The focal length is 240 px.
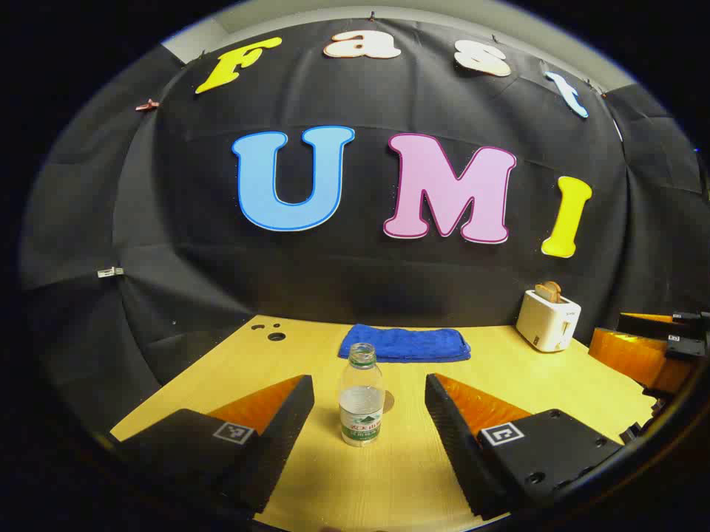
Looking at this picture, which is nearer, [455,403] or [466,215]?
[455,403]

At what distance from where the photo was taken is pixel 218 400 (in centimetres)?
34.2

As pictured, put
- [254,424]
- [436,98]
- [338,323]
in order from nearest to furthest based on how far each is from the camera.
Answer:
[254,424]
[436,98]
[338,323]

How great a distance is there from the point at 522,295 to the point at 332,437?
2.306ft

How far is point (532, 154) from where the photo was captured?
0.477m

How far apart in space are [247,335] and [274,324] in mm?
104

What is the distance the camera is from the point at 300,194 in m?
0.561

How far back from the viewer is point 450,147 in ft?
1.626

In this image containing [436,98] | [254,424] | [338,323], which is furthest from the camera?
[338,323]

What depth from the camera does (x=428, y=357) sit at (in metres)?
0.518

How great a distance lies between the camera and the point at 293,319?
0.716 meters

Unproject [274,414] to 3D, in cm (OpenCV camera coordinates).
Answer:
(-4.4, 8.8, 9.6)

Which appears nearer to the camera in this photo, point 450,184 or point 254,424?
point 254,424

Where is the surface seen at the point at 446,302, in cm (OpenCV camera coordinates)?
(26.6, 12.1, 64.6)

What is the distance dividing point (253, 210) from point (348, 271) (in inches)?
12.66

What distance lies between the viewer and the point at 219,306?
674 millimetres

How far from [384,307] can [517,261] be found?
1.421 ft

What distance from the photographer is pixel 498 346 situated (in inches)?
21.83

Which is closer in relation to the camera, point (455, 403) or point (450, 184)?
point (455, 403)

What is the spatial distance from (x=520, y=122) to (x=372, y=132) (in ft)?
1.533

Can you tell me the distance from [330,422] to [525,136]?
3.084ft

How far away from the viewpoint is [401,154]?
51.1 cm

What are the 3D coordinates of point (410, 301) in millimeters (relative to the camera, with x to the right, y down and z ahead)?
(156, 116, 652)
